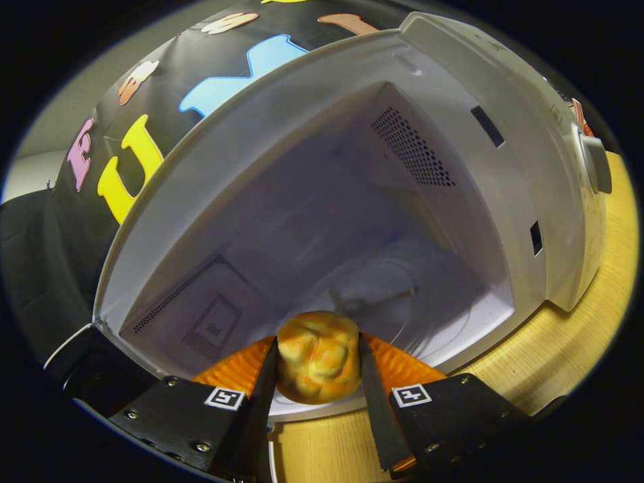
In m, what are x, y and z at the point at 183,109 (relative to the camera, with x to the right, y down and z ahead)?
(-0.336, -0.378, 0.360)

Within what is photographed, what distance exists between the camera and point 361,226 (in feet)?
0.983

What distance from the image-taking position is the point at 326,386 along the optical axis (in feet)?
0.327

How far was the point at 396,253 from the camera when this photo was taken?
0.836 feet

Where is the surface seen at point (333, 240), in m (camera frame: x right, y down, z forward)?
(0.016, -0.002, 0.308)

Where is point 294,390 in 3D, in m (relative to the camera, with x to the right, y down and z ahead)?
(-0.016, 0.100, 0.100)

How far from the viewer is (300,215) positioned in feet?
0.968

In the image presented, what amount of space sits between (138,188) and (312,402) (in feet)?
2.059

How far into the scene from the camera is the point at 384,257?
0.265 metres

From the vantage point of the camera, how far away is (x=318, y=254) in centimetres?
31.4

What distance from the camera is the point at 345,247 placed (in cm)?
30.8

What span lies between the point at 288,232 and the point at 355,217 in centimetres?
9.5

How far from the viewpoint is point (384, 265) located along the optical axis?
25.4 cm

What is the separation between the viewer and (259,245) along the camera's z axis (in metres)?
0.308

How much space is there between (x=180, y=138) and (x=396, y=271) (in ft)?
1.784
